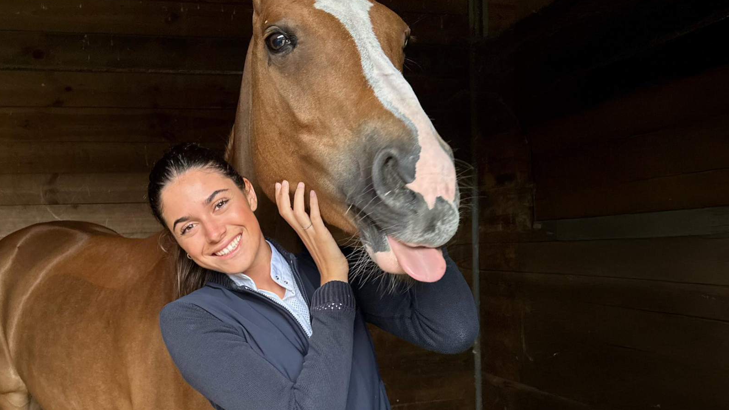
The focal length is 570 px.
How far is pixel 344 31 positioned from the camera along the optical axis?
121 cm

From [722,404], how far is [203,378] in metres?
1.59

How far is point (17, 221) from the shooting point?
288 cm

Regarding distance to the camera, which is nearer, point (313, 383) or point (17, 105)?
point (313, 383)

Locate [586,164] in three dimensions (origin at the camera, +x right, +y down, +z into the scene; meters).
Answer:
(0.93, -0.17, 2.39)

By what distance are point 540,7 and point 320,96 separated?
1.83m

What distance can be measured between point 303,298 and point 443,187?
50 cm

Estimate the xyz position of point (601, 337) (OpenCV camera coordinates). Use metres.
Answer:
(0.96, 0.54, 2.31)

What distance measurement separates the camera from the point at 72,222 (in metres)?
2.71

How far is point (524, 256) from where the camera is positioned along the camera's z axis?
9.60 feet

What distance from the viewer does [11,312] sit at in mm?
2362

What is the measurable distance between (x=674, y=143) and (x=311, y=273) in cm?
131

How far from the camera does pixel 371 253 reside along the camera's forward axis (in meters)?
1.13

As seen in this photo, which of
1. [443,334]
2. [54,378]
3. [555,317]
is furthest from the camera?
[555,317]

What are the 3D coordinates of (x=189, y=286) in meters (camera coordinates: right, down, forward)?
(-0.43, 0.20, 1.40)

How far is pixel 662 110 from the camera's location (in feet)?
6.37

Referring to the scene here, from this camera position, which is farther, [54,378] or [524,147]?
[524,147]

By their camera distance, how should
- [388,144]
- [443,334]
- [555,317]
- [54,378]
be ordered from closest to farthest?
[388,144], [443,334], [54,378], [555,317]

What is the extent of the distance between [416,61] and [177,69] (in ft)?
4.35

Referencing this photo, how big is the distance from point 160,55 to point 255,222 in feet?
6.70

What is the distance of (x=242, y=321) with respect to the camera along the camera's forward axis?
1180 mm

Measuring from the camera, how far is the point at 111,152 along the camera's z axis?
2.98m

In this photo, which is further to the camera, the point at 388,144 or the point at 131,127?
the point at 131,127
